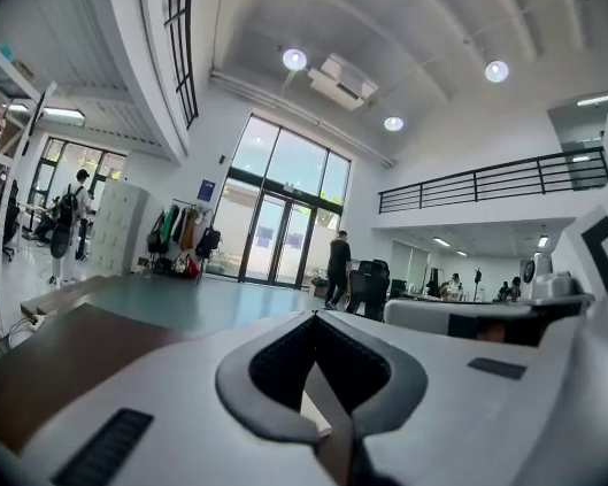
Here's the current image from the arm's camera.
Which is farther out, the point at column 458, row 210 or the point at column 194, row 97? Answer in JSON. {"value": "point at column 458, row 210"}
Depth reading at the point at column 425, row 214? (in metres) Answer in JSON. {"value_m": 3.34}
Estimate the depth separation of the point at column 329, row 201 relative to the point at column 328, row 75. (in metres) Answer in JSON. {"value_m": 1.86}
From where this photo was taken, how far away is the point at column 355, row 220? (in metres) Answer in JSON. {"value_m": 4.27}
